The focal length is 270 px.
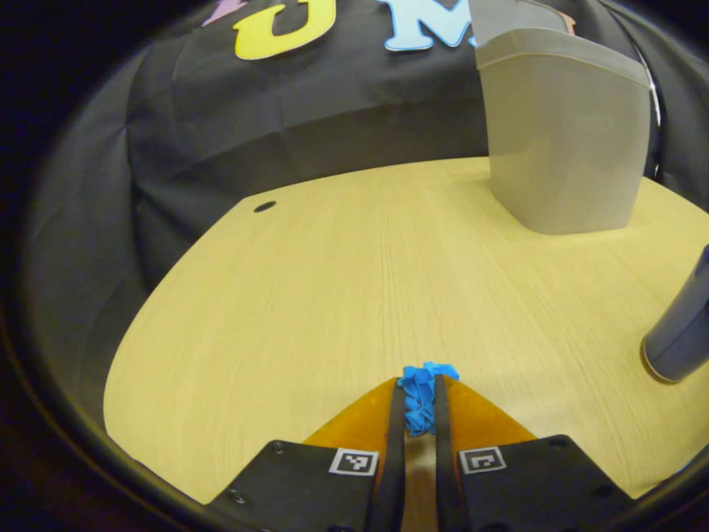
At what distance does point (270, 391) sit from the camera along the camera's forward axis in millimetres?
193

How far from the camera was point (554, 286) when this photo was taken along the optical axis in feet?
0.66

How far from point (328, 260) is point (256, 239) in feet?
0.64

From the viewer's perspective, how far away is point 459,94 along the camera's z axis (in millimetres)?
498

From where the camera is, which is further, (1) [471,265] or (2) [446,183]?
(2) [446,183]

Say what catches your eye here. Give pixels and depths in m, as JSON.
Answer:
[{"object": "paper", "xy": [424, 391], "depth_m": 0.122}, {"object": "desk", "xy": [350, 276], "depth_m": 0.296}]

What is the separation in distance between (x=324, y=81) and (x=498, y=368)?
77.3 cm

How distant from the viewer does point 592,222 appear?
0.771 ft

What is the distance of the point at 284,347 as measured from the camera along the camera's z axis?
23.2 cm

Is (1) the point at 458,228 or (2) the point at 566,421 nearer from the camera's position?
(2) the point at 566,421

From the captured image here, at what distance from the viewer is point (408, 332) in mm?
212

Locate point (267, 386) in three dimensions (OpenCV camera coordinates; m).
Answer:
(-0.082, 0.117, 0.198)

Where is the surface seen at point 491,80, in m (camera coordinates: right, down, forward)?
(0.176, -0.315, 0.247)

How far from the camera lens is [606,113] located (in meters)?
0.13

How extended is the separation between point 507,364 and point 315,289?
212mm

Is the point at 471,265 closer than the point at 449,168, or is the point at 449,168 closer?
the point at 471,265

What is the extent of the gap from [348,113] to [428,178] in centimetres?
31.4

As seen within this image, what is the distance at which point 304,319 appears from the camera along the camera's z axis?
0.844 ft
